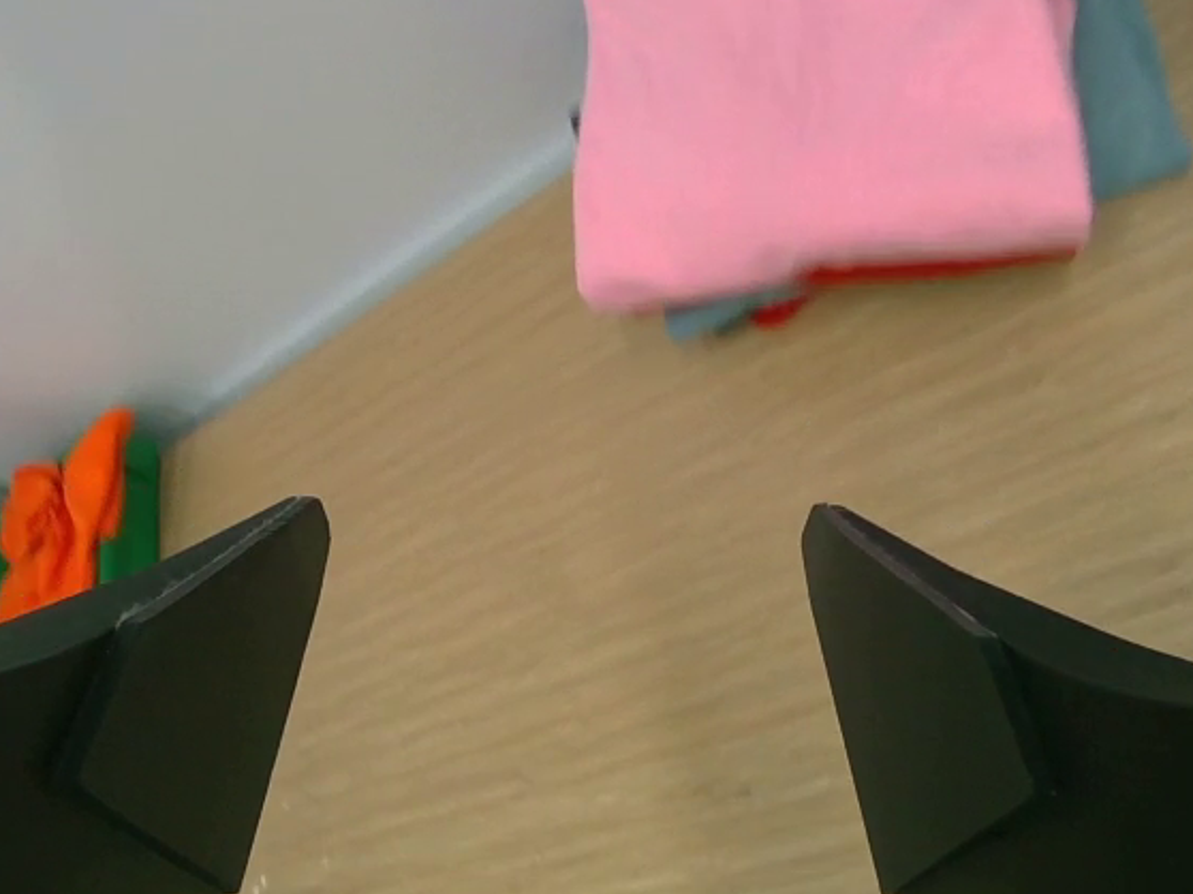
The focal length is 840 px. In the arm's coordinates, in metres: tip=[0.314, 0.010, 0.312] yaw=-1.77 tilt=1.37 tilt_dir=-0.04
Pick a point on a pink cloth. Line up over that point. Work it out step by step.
Pink cloth: at (824, 88)
Spot straight below the gripper: (967, 703)
Error right in the image ≈ 0.015 m (measured parallel to the ground, though from here the point appears left of the landing spot)
Error up in the image ≈ 0.251 m
Image right, in the arm's axes = (cos(yaw), sin(yaw)) = (cos(-1.77), sin(-1.77)) = (-0.198, -0.980)
Image up, in the arm's axes = (-sin(yaw), cos(yaw)) = (0.980, -0.198)
Move = error right × image right + error up × image up = 0.015 × (-0.198, -0.980) + 0.251 × (0.980, -0.198) = (0.243, -0.064) m
New position = tip + move = (0.314, 0.010) + (0.243, -0.064) = (0.557, -0.054) m
Length of the move = √(0.243² + (-0.064)²) = 0.251 m
Lined up to begin with (within 0.02 m)? 0.251 ≥ 0.02, so no
